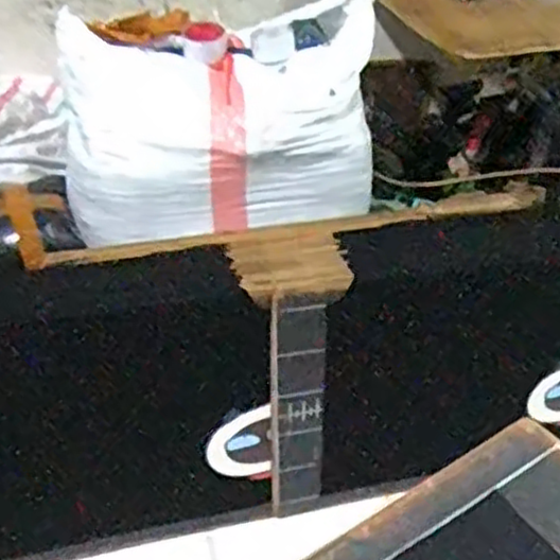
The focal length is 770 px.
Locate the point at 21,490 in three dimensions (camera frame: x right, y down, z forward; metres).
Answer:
(-0.513, 0.418, 1.528)

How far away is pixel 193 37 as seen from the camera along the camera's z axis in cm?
144.6

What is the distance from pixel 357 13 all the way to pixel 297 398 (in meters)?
0.763

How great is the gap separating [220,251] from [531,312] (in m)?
0.679

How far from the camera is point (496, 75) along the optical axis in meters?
1.846

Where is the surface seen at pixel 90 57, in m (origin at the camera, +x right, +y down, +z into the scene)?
(-0.341, -0.400, 1.403)

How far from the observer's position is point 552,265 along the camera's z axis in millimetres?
1593

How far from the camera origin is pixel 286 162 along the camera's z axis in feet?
4.739

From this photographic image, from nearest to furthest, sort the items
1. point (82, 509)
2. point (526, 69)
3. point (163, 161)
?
point (163, 161) < point (82, 509) < point (526, 69)

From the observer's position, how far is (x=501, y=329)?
1.652 meters

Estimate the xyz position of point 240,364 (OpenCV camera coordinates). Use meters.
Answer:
(-0.078, 0.165, 1.513)

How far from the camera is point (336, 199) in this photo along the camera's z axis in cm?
157.7

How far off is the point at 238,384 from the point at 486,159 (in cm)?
92.4

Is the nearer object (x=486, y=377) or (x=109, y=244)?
(x=109, y=244)

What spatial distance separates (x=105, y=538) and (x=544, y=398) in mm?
989

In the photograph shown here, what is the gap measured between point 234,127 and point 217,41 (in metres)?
0.189

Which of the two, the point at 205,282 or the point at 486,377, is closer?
the point at 205,282

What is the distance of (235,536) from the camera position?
168.4cm

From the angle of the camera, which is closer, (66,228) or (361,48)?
(361,48)

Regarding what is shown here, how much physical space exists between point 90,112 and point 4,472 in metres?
0.721

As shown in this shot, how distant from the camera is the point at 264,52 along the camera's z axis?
1465 millimetres

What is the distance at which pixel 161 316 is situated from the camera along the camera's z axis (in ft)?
5.010

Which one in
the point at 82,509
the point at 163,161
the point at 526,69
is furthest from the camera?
the point at 526,69
